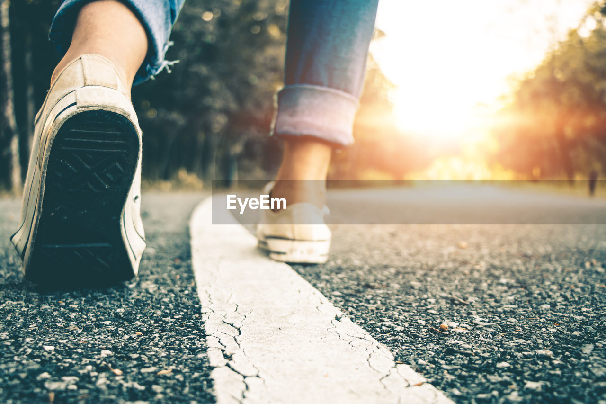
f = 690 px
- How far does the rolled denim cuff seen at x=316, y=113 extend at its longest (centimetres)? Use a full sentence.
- At its longest, the rolled denim cuff seen at x=316, y=113 measures roughly 11.3cm.
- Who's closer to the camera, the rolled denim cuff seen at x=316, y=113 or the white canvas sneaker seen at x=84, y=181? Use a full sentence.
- Of the two, the rolled denim cuff seen at x=316, y=113 and the white canvas sneaker seen at x=84, y=181, the one nearest the camera is the white canvas sneaker.
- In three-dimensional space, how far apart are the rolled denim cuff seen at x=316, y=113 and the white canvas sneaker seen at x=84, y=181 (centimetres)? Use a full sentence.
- Between the rolled denim cuff seen at x=316, y=113 and the white canvas sneaker seen at x=84, y=181, the distance is 36.9cm.
